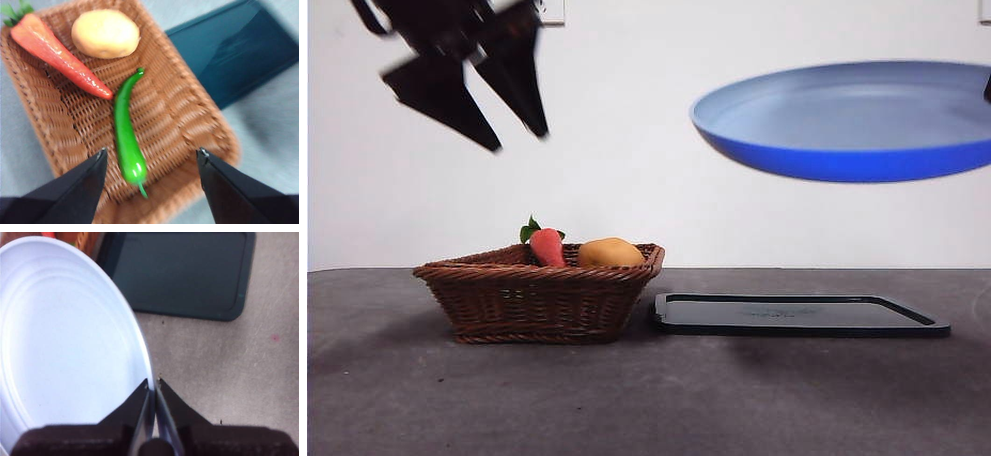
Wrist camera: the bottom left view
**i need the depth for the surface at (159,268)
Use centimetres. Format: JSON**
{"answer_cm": 35.6}

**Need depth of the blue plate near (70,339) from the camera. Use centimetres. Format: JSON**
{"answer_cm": 16.7}

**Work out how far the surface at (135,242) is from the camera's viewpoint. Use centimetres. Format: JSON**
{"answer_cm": 38.4}

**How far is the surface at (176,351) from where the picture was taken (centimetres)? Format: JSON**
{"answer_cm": 31.3}

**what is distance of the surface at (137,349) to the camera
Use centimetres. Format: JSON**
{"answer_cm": 14.4}

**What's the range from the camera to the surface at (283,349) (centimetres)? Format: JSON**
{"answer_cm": 27.5}

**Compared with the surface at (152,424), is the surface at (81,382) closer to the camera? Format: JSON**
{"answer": false}

